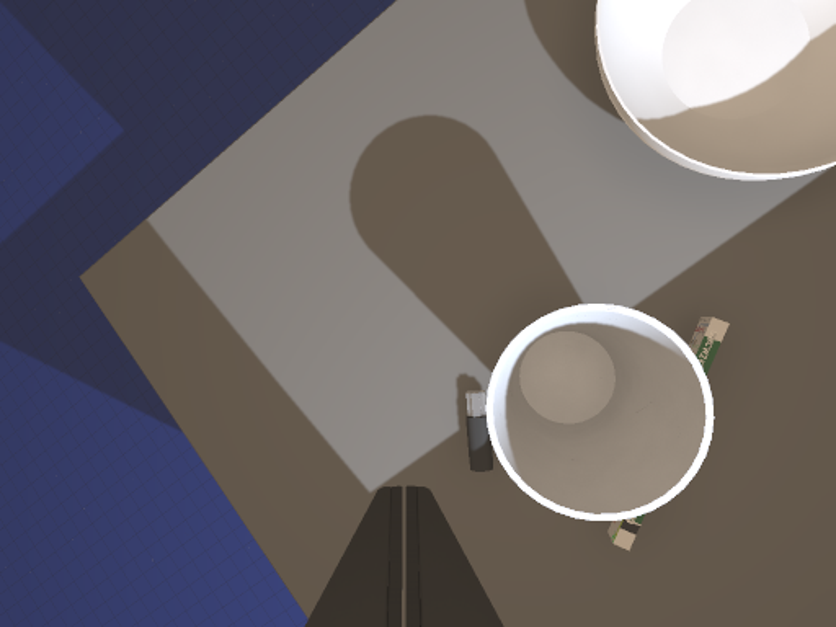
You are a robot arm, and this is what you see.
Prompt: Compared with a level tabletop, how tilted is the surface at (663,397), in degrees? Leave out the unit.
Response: 83

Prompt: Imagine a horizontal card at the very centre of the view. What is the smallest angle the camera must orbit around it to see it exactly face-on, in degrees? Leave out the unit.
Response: 10

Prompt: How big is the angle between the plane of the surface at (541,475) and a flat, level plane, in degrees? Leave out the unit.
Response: 83

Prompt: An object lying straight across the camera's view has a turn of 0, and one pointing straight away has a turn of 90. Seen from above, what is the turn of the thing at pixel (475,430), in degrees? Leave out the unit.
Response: 85

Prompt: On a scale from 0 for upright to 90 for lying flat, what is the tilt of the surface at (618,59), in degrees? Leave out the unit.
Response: 52

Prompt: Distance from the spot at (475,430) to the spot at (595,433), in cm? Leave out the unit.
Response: 7.1

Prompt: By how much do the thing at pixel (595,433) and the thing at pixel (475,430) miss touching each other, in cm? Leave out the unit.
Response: 1.8

